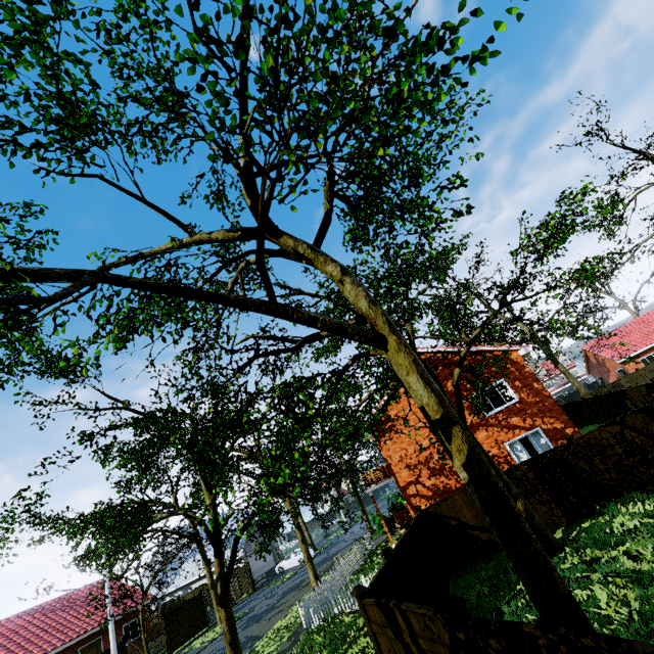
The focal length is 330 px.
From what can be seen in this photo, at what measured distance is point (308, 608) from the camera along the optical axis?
50.7 feet

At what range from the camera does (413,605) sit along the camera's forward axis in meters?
5.29

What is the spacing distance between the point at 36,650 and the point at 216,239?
105ft

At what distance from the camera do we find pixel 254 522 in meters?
6.58

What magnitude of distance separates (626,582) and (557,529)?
541 cm

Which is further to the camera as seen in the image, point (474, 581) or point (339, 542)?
point (339, 542)

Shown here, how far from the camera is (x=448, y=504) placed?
13719mm

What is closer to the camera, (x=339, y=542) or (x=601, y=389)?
(x=601, y=389)

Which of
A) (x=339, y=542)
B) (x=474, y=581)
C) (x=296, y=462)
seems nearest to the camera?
(x=296, y=462)

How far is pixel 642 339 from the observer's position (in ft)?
122

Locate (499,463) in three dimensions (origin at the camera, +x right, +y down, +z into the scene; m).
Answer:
(9.44, 7.48, 17.92)

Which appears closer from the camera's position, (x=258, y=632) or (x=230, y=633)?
(x=230, y=633)

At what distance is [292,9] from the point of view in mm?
3652

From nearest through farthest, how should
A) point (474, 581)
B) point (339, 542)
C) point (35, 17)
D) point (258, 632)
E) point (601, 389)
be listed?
point (35, 17) < point (474, 581) < point (258, 632) < point (601, 389) < point (339, 542)

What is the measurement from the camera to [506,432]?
59.7 ft

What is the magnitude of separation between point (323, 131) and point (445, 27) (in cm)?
158

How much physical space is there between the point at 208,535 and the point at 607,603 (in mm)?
13756

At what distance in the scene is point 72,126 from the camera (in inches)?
233

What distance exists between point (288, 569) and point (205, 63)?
44.1 metres

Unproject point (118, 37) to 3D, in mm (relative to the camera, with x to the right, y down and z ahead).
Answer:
(-4221, -5852, 6605)

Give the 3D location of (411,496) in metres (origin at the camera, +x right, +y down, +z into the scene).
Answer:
(4.94, 9.91, 19.16)

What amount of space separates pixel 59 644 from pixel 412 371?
33.6 m

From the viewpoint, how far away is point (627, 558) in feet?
28.3
